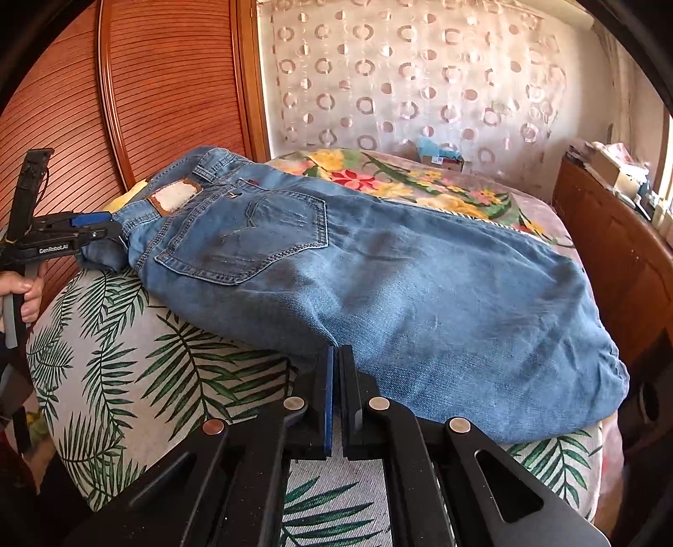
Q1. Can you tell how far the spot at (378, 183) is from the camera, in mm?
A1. 1048

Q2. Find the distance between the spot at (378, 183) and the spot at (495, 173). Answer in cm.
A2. 117.3

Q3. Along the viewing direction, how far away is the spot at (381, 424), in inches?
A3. 2.8

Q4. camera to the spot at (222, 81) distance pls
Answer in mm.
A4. 819

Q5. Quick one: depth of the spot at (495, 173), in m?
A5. 1.527

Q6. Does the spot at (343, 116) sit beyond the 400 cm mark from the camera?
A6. No

